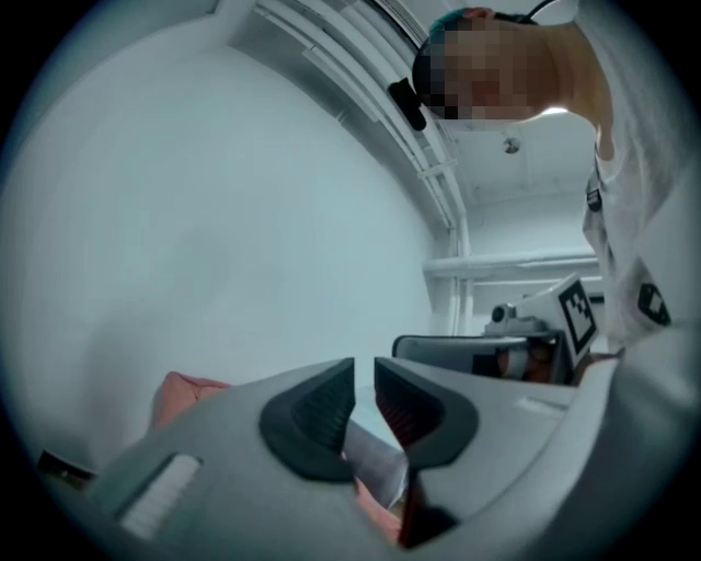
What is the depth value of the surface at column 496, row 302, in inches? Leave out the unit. 62.1
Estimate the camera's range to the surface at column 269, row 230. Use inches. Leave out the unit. 27.2
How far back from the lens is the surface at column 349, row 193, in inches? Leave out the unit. 41.6
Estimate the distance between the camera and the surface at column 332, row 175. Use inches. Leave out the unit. 37.4
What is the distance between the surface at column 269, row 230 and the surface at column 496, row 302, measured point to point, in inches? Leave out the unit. 89.8
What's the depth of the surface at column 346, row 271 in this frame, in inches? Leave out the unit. 40.3
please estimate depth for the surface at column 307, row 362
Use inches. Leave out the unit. 31.7
